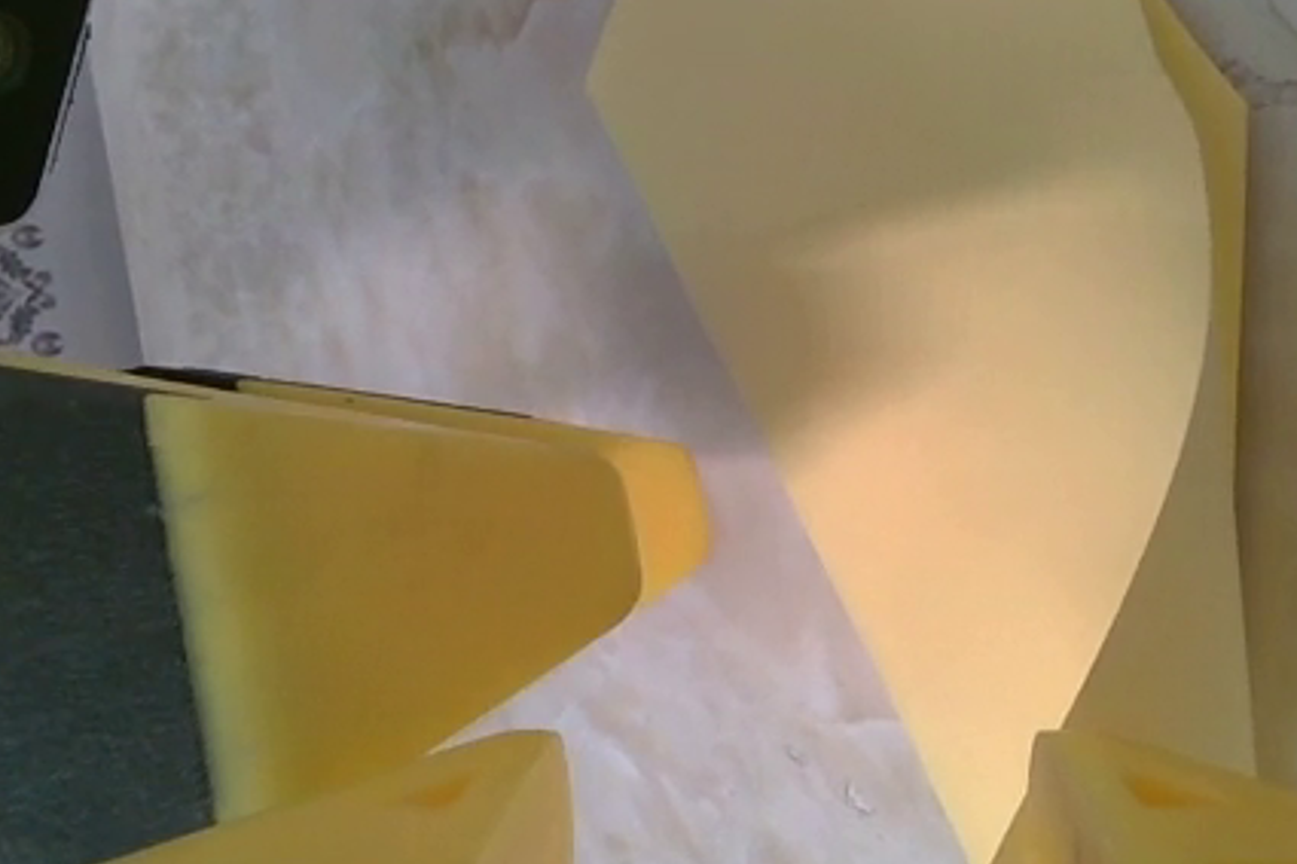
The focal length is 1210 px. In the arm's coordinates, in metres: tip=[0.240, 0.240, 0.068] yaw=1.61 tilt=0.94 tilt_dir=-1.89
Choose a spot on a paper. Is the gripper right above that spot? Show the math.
Paper: at (892, 108)
Going straight down, the gripper lands at: (1234, 602)
Gap right in the image ≈ -0.053 m
Gap up in the image ≈ 0.053 m
Image right, in the arm's axes = (cos(yaw), sin(yaw)) = (cos(1.61), sin(1.61)) = (-0.039, 0.999)
Image up, in the arm's axes = (-sin(yaw), cos(yaw)) = (-0.999, -0.039)
Move = gap right × image right + gap up × image up = -0.053 × (-0.039, 0.999) + 0.053 × (-0.999, -0.039) = (-0.051, -0.055) m
New position = tip + move = (0.240, 0.240) + (-0.051, -0.055) = (0.189, 0.185) m
Distance to move = √((-0.051)² + (-0.055)²) = 0.075 m
Lined up (within 0.02 m)? 0.075 ≥ 0.02, so no
